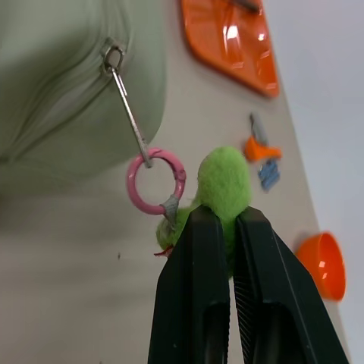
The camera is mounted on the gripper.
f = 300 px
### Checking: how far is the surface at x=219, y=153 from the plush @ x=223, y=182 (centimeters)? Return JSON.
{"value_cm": 1.0}

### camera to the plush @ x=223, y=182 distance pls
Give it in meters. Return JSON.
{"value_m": 0.087}

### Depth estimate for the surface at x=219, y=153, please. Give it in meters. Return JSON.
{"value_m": 0.092}

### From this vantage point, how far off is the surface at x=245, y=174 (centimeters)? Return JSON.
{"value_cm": 9.1}

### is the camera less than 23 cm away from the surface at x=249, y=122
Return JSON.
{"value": false}

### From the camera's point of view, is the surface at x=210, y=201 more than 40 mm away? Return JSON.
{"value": true}

